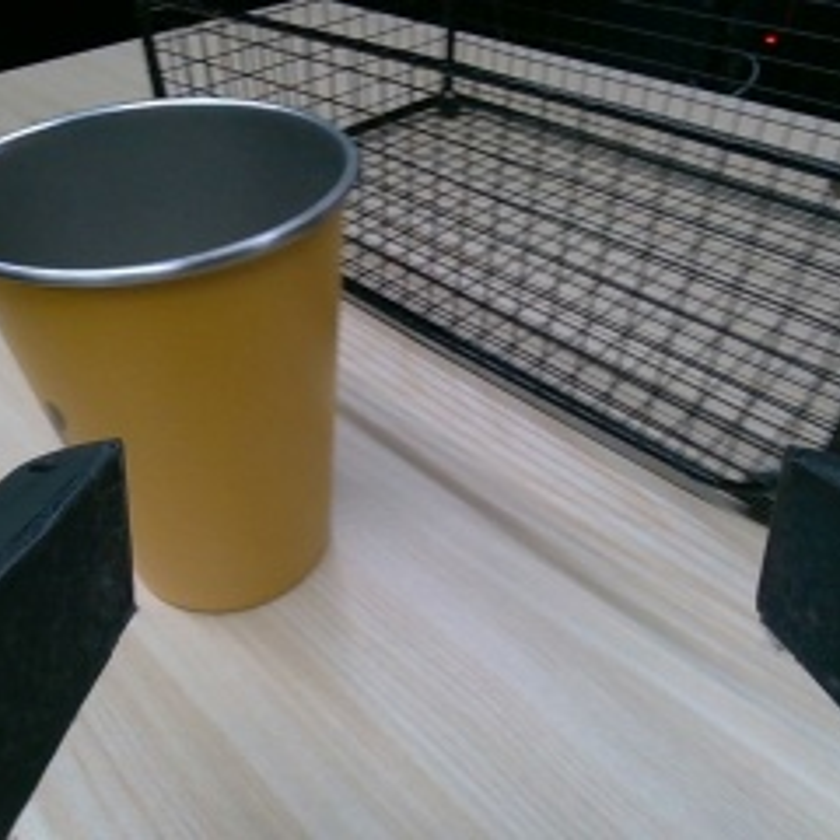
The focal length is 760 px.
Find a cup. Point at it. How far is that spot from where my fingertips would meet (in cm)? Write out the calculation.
Where the fingertips would meet: at (430, 464), depth ≈ 11.2 cm
Cup: at (162, 344), depth ≈ 13.8 cm
Ahead = object depth − fingertip depth = 13.8 − 11.2 = 2.6 cm
Right of the fingertips ≈ -4.6 cm
Down from the fingertips ≈ -2.0 cm
Total distance = √(ahead² + right² + down²) = √(2.6² + (-4.6)² + (-2.0)²) = 5.6 cm
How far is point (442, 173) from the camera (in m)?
0.414
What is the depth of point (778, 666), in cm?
19.1
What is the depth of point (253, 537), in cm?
18.7
